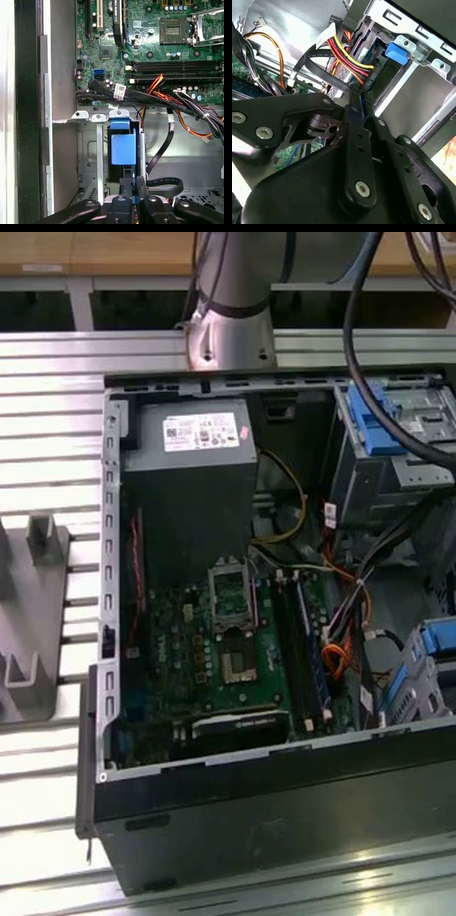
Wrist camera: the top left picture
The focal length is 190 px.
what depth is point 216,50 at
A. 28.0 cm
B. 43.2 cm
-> A
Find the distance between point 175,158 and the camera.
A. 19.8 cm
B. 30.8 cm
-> B
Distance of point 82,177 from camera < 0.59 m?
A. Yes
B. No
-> A
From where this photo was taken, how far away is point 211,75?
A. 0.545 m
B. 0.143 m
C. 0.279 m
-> C
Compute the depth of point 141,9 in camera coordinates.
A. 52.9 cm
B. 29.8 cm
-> B
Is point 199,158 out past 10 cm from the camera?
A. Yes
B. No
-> A
